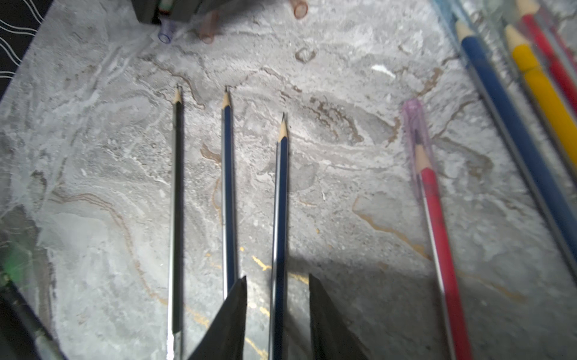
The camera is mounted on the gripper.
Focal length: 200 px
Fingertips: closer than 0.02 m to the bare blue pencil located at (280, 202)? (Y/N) N
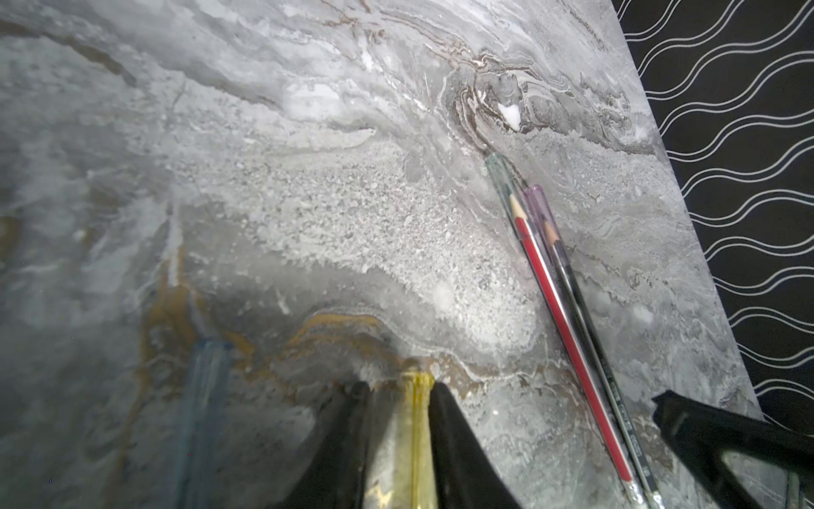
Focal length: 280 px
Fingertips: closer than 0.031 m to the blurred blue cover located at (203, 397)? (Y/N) N
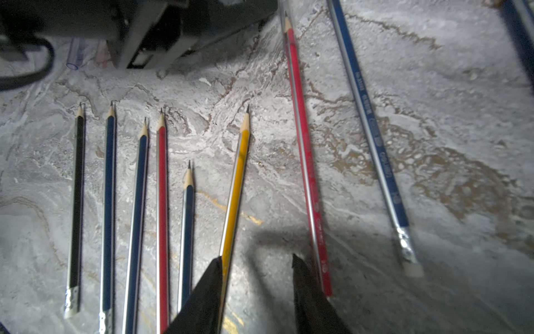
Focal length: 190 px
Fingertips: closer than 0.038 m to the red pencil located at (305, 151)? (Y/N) N
